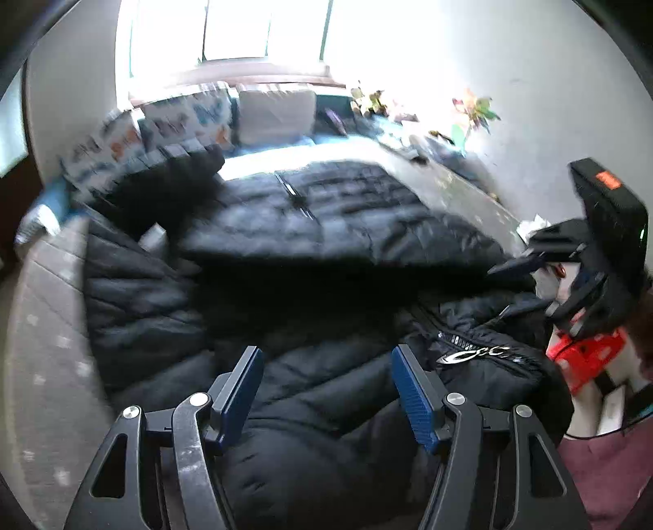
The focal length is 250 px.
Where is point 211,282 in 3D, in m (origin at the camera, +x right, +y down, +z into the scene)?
(-0.129, 0.008, 0.260)

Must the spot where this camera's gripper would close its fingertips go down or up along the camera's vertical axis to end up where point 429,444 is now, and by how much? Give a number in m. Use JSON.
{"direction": "down", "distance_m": 0.022}

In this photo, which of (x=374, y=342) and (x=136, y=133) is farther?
(x=136, y=133)

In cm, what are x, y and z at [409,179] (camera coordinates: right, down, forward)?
(21.8, -25.0, 59.4)

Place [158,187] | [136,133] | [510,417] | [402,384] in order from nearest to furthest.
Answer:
[510,417] → [402,384] → [158,187] → [136,133]

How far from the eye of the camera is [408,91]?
6.158ft

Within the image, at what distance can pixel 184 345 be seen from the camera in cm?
19.3

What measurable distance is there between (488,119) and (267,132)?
1736 millimetres

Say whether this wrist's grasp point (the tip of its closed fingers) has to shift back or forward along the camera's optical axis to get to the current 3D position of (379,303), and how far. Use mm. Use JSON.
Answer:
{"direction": "forward", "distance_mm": 138}

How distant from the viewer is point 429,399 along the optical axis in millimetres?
76

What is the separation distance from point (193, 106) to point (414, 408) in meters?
2.066

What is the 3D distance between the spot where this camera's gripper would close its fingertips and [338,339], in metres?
0.112

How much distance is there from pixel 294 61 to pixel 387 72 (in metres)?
1.194

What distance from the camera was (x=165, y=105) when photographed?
1.209m

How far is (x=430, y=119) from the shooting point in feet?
5.980

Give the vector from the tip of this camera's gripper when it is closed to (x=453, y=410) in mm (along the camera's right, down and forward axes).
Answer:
(43, 11, -64)

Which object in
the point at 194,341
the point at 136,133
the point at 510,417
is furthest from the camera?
the point at 136,133

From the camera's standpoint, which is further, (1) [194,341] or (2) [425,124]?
(2) [425,124]

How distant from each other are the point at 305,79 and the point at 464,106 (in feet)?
5.883

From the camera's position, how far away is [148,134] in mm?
1251

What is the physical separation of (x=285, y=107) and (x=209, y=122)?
64.1 centimetres

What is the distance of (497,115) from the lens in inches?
46.92

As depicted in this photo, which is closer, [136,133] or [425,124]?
[136,133]

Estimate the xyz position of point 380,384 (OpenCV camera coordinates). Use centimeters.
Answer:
(5.1, 10.2, 21.4)

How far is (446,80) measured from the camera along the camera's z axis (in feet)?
4.857

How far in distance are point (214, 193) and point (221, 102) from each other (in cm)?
170.6

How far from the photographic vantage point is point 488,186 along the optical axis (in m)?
1.516
